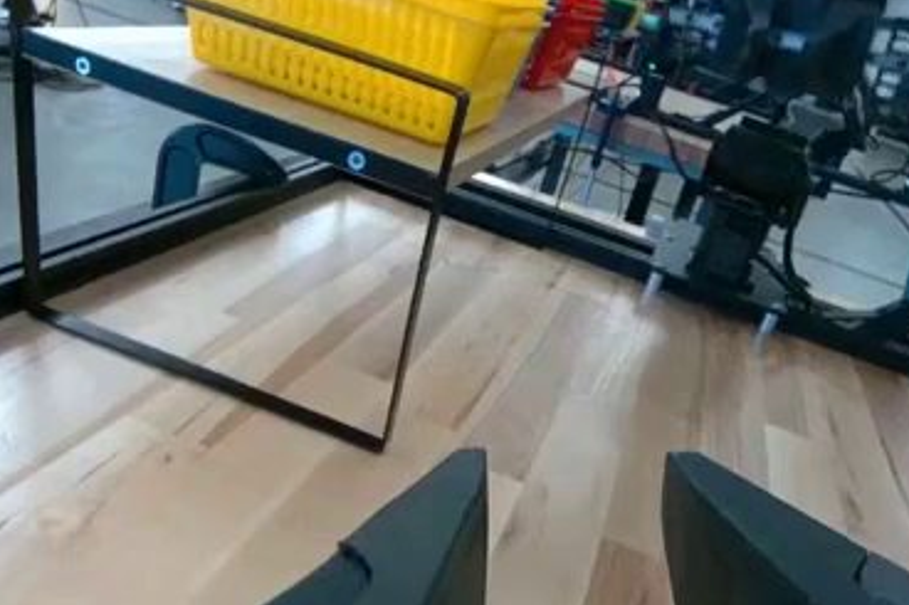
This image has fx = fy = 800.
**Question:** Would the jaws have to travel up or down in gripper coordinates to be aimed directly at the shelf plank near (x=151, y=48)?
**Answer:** up

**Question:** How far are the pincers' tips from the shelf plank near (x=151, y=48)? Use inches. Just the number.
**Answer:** 13.8

